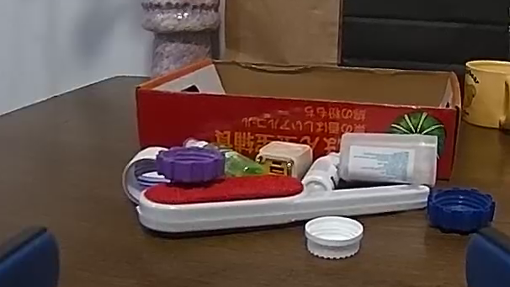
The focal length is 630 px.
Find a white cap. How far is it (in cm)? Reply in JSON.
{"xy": [332, 238], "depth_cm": 42.1}
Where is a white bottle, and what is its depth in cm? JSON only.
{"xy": [385, 158], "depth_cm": 52.4}
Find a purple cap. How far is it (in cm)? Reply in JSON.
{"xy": [189, 165], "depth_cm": 47.5}
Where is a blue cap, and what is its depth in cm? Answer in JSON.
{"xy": [461, 207], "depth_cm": 47.1}
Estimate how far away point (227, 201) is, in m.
0.462
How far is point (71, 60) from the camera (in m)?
1.233
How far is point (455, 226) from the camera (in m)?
0.458
